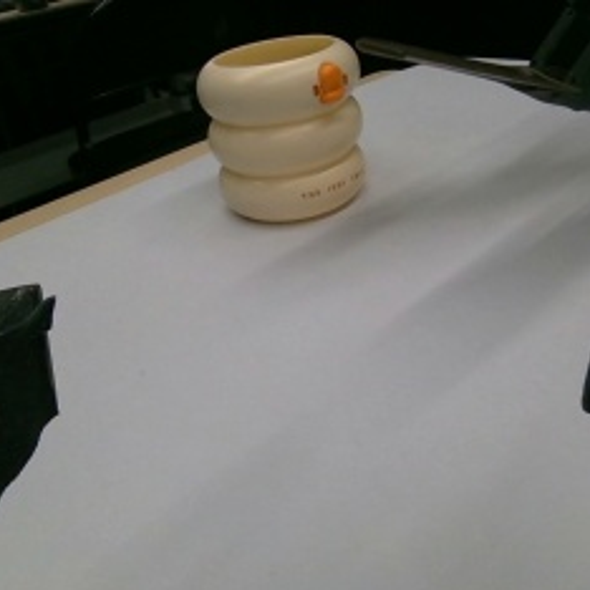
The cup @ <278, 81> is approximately 9.5 cm in width.
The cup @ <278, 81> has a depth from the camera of 30.9 cm.
